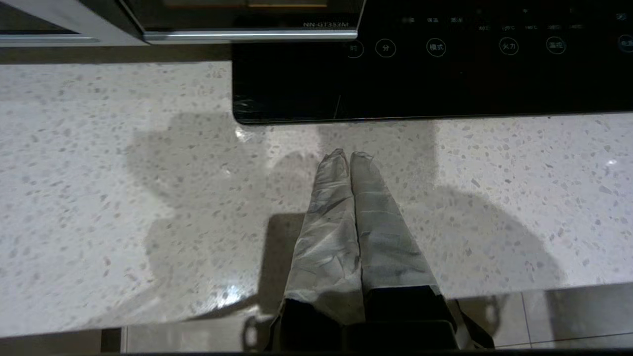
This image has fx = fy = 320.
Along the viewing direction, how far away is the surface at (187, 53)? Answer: 19.0 cm
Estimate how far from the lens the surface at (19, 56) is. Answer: 18.1 cm
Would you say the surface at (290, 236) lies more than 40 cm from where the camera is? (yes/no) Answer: no
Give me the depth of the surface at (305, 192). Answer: 18.0 cm
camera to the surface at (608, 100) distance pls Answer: 20.0 cm
